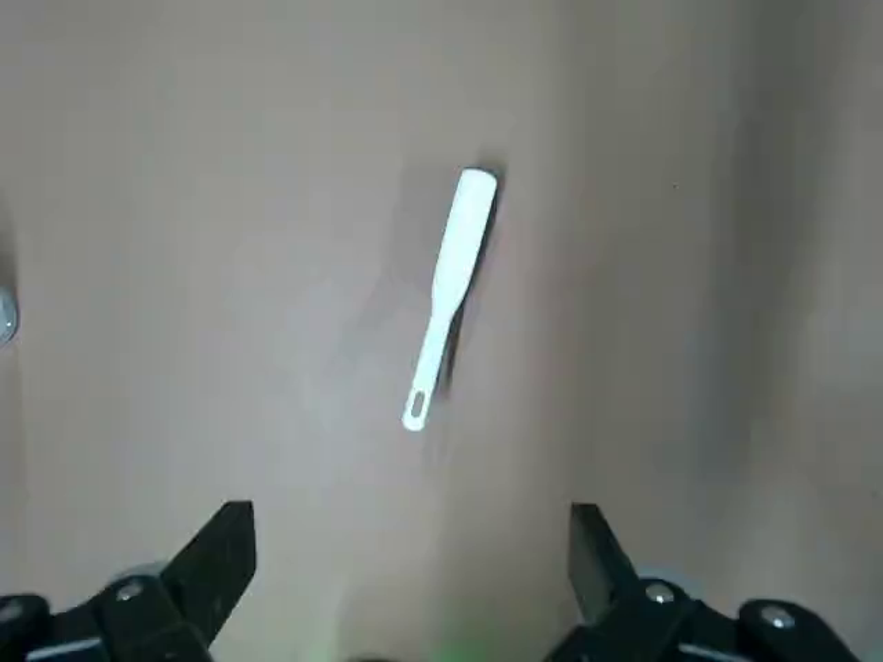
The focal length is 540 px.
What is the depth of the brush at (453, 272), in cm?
55.4
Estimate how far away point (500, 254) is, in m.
0.603
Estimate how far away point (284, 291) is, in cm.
61.6
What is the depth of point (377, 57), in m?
0.574
